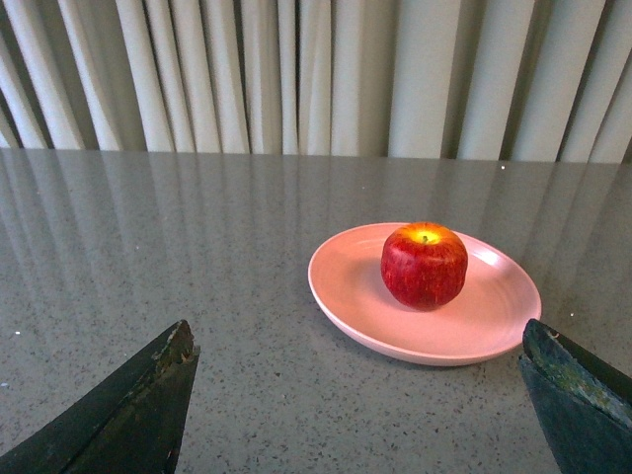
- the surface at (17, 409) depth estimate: 25.1 cm
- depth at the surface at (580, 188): 61.2 cm
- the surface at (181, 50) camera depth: 63.3 cm
